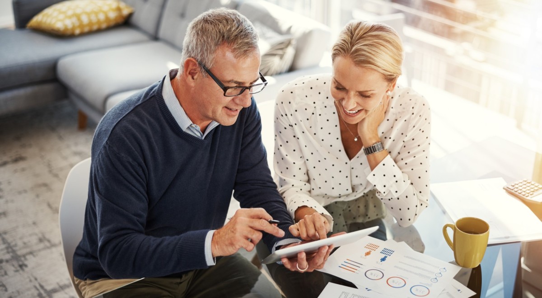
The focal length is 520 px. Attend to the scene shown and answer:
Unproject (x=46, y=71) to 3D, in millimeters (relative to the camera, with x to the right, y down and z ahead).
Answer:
(-1469, -506, 3410)

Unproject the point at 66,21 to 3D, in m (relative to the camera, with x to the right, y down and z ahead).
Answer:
(-1.42, -0.88, 3.62)

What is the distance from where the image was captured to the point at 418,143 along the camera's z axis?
1474 mm

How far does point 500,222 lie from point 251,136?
717mm

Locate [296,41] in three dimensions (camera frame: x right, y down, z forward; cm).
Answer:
(14, -59, 287)

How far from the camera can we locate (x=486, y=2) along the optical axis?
3.11 metres

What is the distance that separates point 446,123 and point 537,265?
6.11ft

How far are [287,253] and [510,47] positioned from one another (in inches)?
99.8

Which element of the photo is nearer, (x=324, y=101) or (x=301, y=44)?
(x=324, y=101)

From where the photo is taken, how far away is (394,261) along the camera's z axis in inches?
48.8

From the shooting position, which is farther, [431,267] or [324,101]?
[324,101]

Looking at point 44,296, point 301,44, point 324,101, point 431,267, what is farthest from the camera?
point 301,44

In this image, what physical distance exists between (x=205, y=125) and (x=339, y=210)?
458 millimetres

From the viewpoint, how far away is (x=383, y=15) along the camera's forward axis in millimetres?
3826

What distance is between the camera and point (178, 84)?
4.47 ft

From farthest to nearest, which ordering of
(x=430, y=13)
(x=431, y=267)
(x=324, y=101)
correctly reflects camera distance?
(x=430, y=13)
(x=324, y=101)
(x=431, y=267)

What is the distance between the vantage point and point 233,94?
130 cm

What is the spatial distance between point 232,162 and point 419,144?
0.53 metres

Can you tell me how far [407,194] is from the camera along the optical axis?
4.66 ft

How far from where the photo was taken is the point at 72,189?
4.86ft

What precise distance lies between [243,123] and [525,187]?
2.72 ft

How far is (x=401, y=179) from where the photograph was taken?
1.44 meters

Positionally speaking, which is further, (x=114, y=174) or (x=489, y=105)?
(x=489, y=105)
